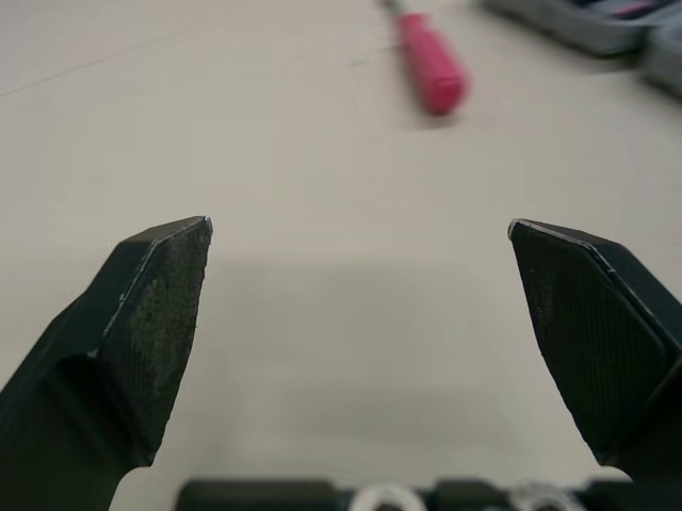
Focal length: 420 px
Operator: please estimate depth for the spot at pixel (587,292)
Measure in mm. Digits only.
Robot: 69
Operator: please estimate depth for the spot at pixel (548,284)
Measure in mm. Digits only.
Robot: 82
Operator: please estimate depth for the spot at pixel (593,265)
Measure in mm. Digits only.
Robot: 68
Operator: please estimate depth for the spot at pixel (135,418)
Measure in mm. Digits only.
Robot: 62
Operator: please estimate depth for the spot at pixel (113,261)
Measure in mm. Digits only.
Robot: 66
